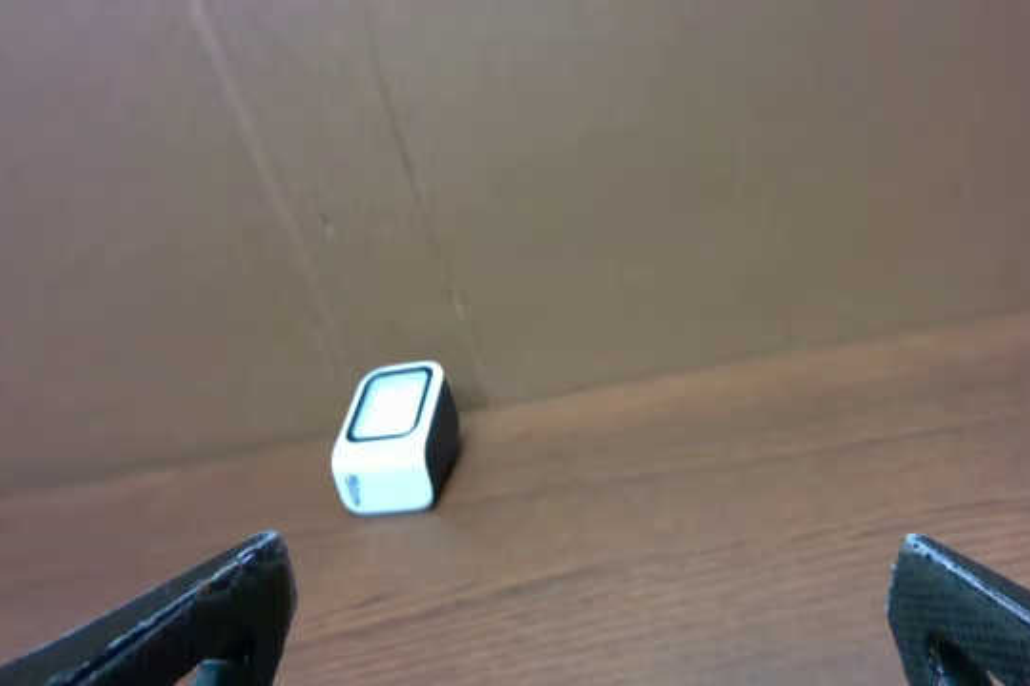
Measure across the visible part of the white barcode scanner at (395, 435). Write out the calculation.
True size ~ 13.7 cm
Edges: (395, 366), (395, 511)
Size in the image = 511 - 366 = 145 px
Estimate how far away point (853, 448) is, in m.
0.486
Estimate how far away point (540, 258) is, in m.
0.620
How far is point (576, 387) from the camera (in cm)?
67.8
